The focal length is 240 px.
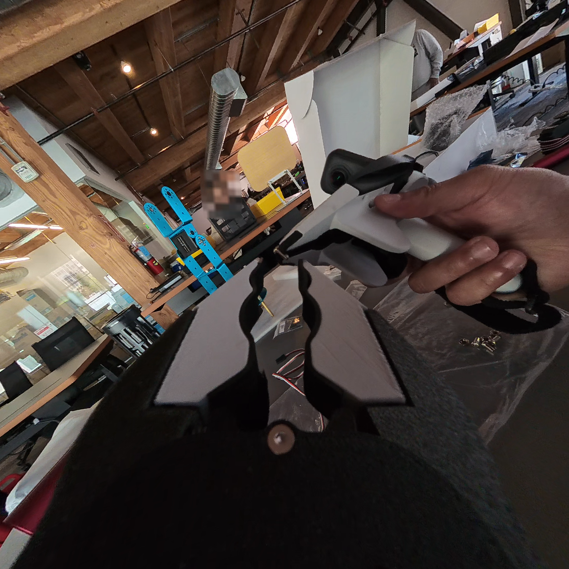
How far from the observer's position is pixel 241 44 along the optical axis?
4.600 m

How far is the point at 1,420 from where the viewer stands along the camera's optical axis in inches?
50.52

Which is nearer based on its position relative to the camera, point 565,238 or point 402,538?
point 402,538

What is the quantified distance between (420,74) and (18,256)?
571.5 cm

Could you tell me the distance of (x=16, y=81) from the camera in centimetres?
202.9

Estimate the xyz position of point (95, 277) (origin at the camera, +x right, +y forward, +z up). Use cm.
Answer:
(-292.8, 370.6, 10.8)

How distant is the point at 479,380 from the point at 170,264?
4364mm

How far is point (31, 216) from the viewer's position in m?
3.367

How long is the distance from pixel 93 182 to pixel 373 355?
4801 mm

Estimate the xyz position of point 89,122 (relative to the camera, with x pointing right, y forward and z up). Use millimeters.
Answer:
(-3380, 4128, 2796)

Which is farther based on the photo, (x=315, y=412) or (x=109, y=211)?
(x=109, y=211)

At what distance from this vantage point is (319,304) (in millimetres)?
98

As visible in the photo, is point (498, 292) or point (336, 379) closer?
point (336, 379)

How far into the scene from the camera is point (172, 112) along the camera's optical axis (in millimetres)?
4862

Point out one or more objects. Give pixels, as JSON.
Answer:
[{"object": "clear plastic bag", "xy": [461, 354]}]

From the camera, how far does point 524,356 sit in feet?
0.610

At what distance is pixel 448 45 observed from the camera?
4.410 m

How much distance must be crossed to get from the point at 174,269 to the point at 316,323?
402.0 centimetres
